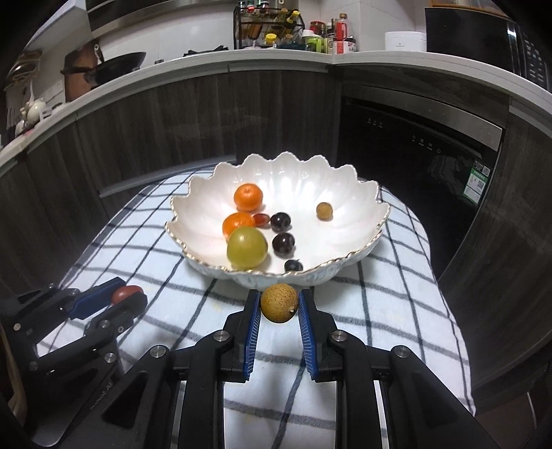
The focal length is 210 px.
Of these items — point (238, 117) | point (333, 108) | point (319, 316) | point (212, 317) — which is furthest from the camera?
point (333, 108)

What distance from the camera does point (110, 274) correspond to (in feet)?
0.783

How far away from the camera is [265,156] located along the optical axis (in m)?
0.769

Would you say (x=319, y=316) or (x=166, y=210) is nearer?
(x=319, y=316)

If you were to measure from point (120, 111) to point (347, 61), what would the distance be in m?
0.774

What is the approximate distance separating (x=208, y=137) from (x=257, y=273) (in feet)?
2.180

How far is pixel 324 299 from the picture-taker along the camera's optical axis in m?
0.220

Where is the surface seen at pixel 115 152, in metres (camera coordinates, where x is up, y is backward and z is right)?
(0.310, -0.550, -0.590)

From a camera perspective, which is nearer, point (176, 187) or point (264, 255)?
point (264, 255)

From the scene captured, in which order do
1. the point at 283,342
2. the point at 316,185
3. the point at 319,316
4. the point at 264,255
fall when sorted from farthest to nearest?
the point at 316,185 → the point at 264,255 → the point at 283,342 → the point at 319,316

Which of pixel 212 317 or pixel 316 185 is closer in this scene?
pixel 212 317

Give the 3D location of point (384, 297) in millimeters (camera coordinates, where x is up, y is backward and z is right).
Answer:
(-66, -212, 118)

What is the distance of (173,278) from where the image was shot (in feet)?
0.799

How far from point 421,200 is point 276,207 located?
39.3 cm

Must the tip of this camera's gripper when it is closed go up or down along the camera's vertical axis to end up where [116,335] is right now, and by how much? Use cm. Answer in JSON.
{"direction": "down", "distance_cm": 2.4}

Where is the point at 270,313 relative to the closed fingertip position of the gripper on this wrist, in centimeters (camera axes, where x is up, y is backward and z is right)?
(-0.5, 1.6, -0.6)

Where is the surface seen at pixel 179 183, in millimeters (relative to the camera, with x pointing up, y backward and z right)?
(128, -446, -233)

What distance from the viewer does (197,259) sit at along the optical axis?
177 millimetres

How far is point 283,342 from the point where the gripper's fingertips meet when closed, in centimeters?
8.2

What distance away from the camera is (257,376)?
0.157 m

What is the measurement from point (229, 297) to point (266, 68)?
713 millimetres

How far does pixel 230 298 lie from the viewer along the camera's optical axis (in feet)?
0.738

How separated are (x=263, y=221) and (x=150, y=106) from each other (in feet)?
2.016

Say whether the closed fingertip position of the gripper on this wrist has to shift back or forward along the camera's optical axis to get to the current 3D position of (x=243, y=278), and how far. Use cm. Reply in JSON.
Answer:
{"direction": "forward", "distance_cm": 4.2}

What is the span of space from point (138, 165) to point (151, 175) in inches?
2.74

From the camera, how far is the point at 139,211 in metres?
0.360

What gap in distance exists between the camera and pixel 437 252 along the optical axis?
43.6 centimetres
